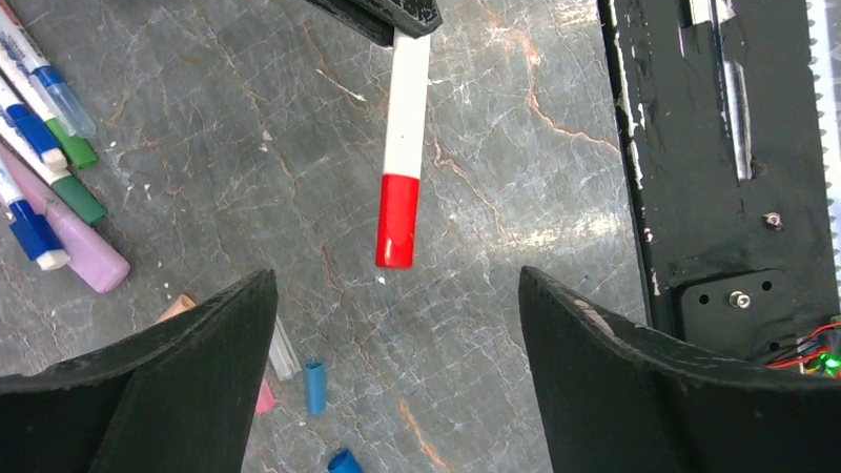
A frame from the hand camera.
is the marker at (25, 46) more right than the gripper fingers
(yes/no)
No
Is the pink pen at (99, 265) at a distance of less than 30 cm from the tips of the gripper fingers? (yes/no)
Yes
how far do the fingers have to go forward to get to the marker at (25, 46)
Roughly 15.4 cm
